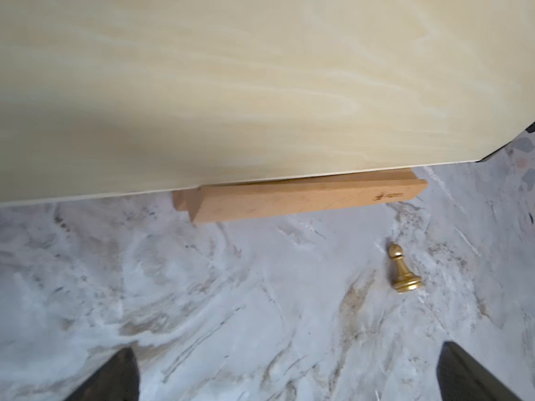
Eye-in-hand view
### is it lined up with the board near (144, 40) within 5 cm or not
No.

### From the wrist camera view, is the small gold pawn near (406, 280) on the gripper's left side?
No.

### How far is the board near (144, 40) in front of your fingers, counting only the gripper's forward direction (cm)? Roughly is fine.
Around 2 cm.

